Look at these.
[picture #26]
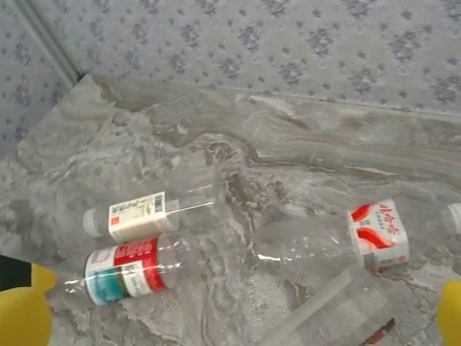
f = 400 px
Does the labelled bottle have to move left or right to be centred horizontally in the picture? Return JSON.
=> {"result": "right"}
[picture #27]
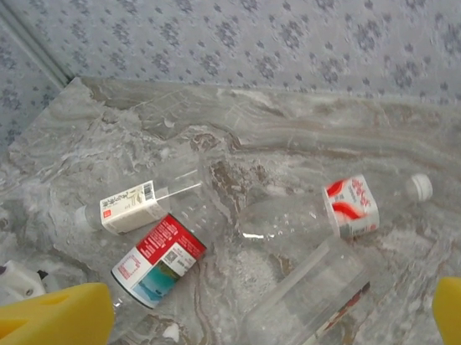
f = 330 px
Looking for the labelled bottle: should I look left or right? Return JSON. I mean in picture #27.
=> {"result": "left"}
